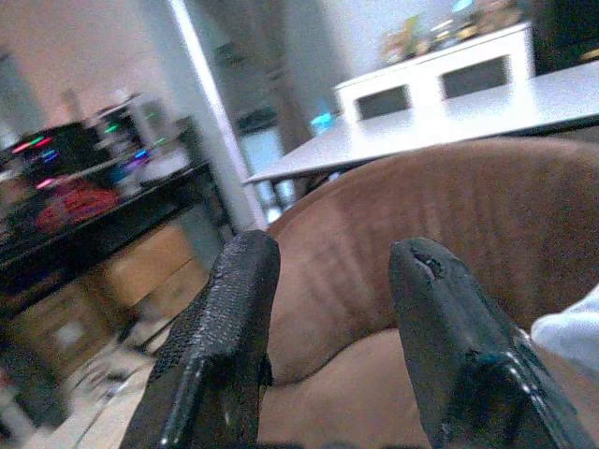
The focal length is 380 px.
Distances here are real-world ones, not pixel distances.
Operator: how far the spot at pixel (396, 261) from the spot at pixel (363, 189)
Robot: 0.807 metres
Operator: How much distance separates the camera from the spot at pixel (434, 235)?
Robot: 0.814 metres
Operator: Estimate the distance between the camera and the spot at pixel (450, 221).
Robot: 0.799 metres
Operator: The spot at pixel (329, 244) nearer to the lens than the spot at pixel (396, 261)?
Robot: No
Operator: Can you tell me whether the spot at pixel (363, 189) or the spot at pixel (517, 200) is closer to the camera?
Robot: The spot at pixel (517, 200)
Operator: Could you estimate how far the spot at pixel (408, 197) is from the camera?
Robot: 0.842 metres
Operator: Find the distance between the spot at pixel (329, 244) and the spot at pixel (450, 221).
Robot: 0.266 metres
